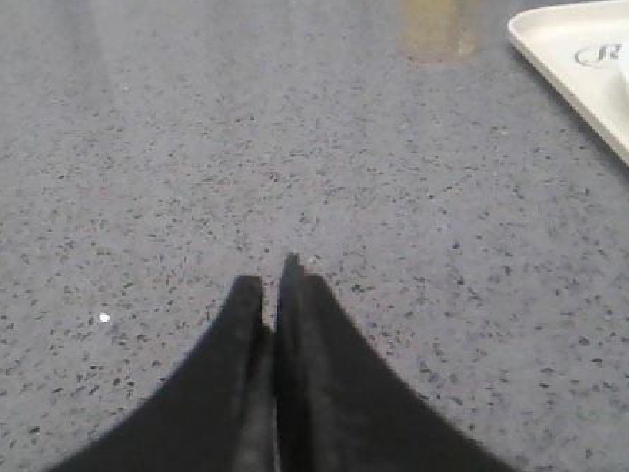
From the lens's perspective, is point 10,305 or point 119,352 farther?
point 10,305

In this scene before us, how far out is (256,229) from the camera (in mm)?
261

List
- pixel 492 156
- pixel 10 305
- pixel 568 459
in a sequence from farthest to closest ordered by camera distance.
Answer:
pixel 492 156 > pixel 10 305 > pixel 568 459

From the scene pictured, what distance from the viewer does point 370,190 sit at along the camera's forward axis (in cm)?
27.9

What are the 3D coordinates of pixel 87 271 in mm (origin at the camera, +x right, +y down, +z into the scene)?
(-80, 12, 246)

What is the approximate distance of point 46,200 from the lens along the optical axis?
0.947ft

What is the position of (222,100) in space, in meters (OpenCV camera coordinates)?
(-0.049, -0.072, 0.367)

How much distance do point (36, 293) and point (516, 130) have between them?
21.1 cm

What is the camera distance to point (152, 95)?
380 millimetres

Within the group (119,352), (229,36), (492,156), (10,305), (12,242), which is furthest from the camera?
(229,36)

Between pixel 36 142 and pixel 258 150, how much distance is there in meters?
0.11

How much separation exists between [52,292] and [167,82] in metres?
0.19

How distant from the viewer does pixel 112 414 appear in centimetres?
19.1

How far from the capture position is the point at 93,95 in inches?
15.18

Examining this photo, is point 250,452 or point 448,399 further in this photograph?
point 448,399

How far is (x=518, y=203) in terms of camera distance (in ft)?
0.87

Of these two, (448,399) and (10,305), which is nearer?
(448,399)

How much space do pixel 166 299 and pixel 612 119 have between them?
0.21 meters

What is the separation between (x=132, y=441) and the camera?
2.80 inches

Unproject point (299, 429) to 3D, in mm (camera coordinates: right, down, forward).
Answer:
(-2, 23, 89)

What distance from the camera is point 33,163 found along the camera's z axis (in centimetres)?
31.9

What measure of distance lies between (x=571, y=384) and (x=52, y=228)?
0.625 ft

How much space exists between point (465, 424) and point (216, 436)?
0.404 feet
